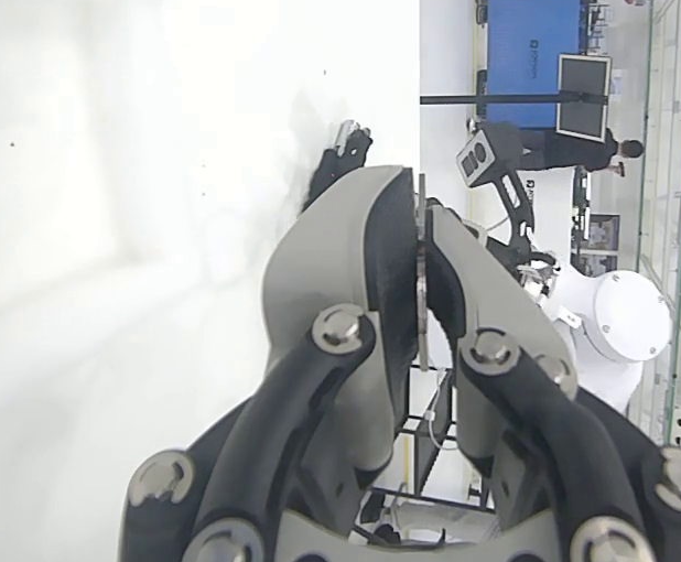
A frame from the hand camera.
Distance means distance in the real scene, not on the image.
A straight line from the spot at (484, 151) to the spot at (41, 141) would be 32 cm long.
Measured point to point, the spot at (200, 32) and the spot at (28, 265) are 17 cm apart.
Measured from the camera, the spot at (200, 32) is 33 cm away.
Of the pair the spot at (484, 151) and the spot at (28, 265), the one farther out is the spot at (484, 151).
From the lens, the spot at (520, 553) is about 7 cm away.
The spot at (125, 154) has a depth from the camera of 29 cm.
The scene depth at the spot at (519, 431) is 8 cm.
